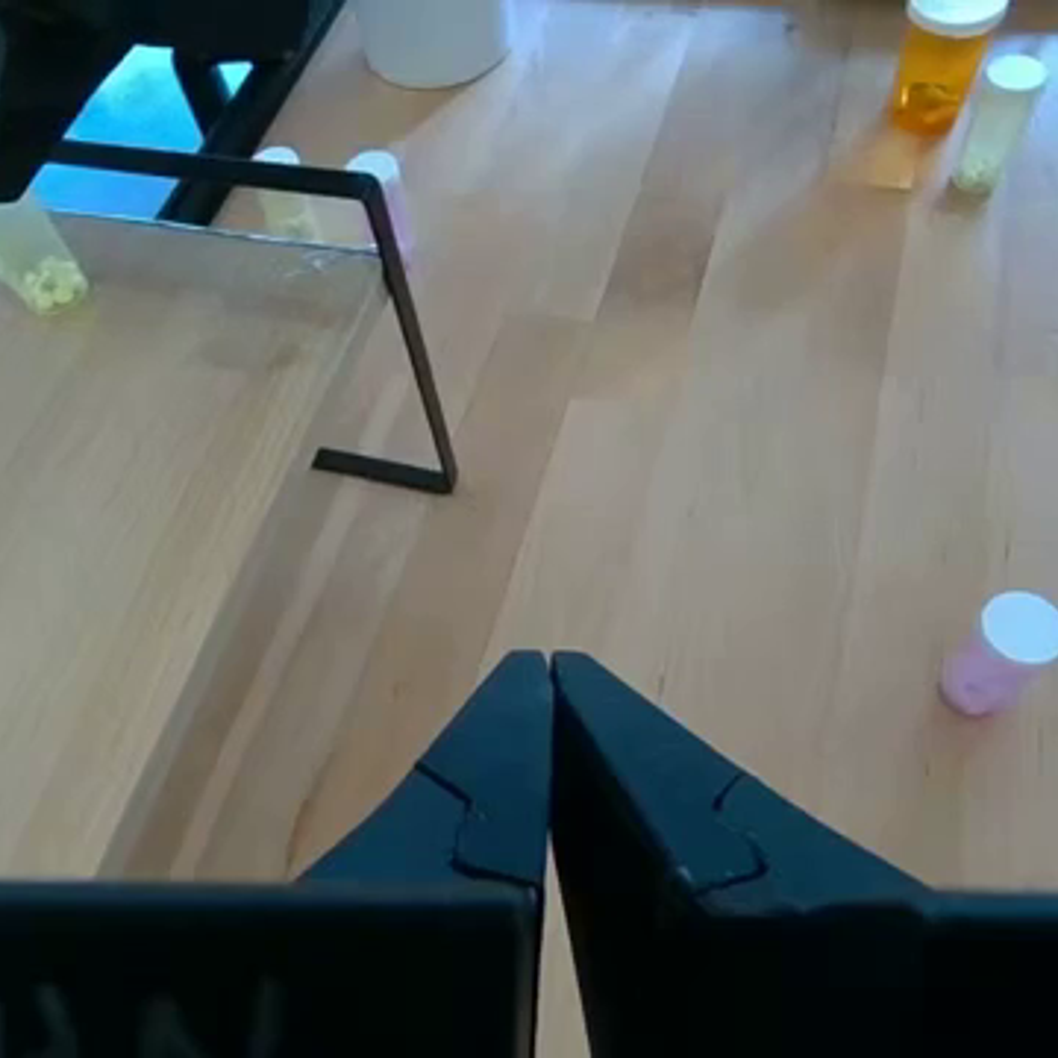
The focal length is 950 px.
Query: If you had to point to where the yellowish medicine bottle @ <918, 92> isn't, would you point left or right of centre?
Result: left
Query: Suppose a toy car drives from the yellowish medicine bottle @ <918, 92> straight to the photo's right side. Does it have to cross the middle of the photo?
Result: no
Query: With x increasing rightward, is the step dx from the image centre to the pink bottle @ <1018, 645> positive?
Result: yes
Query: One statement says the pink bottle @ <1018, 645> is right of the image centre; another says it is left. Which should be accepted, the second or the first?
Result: the first
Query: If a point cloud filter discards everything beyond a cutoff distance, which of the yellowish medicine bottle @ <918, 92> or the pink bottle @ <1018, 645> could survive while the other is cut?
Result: the pink bottle
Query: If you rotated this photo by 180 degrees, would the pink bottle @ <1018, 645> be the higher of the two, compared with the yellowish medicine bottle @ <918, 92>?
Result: yes
